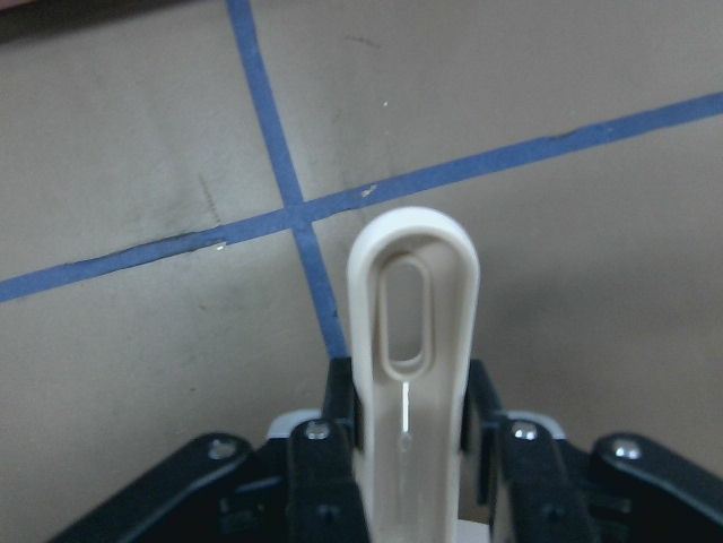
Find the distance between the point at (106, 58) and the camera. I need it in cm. 24.8
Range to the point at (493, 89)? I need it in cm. 23.7
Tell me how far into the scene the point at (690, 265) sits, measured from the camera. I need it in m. 0.234
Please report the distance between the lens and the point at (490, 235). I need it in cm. 23.9
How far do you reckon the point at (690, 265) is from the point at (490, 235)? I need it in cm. 9.0
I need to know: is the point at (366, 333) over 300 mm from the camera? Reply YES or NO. NO.
